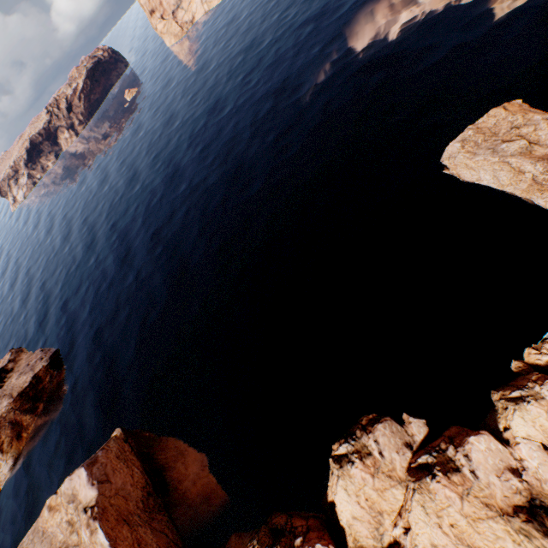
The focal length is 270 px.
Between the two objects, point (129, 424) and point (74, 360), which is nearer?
point (129, 424)

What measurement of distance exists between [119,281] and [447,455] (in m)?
53.3

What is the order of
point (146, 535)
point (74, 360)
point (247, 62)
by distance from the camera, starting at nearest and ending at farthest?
1. point (146, 535)
2. point (74, 360)
3. point (247, 62)

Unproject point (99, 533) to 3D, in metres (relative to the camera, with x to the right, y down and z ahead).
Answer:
(-13.16, 19.56, 20.69)

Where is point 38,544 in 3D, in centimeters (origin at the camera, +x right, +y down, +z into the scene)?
(-2051, 2349, 2383)

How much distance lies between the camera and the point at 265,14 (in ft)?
231

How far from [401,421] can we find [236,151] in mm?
46067

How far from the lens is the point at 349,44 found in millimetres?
44031

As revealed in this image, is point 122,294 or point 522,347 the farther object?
point 122,294

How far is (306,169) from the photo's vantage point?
36.8m

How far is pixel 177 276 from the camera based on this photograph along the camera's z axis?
4200 centimetres

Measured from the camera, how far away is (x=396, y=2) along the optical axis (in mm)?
42062

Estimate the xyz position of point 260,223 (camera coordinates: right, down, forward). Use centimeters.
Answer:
(-180, -691, 3716)

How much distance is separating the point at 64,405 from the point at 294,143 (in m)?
54.1

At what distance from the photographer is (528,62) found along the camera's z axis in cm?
2648

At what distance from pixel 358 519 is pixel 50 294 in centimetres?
7766

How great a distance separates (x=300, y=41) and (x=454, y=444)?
67.1 meters

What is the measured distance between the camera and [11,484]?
4188cm

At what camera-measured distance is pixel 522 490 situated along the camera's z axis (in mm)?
14047

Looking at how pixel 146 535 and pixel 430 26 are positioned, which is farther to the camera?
pixel 430 26

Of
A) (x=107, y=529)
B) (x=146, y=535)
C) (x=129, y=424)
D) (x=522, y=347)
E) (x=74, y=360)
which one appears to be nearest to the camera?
(x=522, y=347)

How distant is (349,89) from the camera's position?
39.2 m

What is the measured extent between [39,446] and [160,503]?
3023cm
